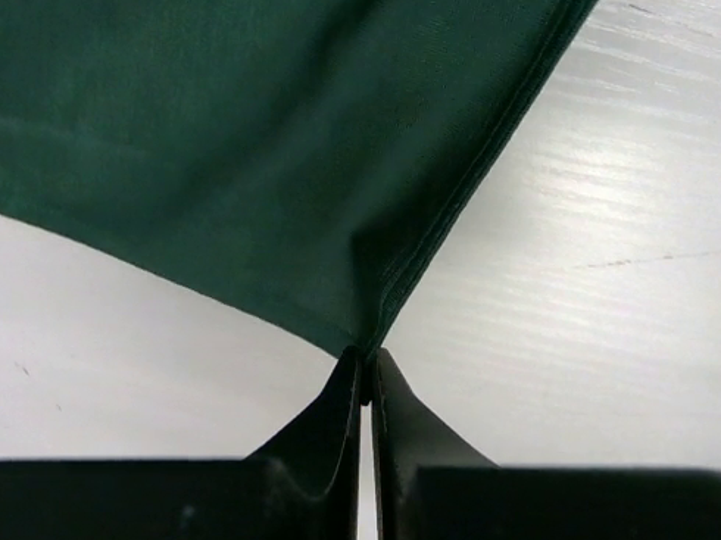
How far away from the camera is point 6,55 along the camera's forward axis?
0.511 ft

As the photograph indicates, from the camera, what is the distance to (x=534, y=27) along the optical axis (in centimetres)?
13.0

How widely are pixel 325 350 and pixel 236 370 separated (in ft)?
0.122

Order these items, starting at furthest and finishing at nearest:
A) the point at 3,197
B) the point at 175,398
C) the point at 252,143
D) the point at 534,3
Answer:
the point at 175,398 → the point at 3,197 → the point at 252,143 → the point at 534,3

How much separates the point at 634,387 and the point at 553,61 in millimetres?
109

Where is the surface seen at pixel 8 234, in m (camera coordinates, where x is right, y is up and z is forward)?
(-0.116, 0.012, 0.193)

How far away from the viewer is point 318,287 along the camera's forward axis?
7.08 inches

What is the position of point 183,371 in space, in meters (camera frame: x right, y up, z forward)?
(-0.065, -0.038, 0.213)

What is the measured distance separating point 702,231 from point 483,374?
3.09 inches

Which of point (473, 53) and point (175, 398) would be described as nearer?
point (473, 53)

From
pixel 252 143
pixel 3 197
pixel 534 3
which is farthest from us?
pixel 3 197

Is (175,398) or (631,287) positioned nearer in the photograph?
(631,287)

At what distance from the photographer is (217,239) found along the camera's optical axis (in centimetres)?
17.7

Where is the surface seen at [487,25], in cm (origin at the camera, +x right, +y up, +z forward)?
(2.9, 5.5, 13.1)

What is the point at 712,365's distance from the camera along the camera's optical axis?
174 mm

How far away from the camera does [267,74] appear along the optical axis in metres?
0.146

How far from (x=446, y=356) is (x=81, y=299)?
0.418 feet

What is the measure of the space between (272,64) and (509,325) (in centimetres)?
10.2

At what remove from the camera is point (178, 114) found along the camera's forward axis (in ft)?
0.512

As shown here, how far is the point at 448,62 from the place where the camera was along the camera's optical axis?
0.137 metres

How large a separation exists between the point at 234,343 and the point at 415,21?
12.1 cm

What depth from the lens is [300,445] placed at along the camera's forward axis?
3.31 inches

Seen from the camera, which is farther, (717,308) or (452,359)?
(452,359)
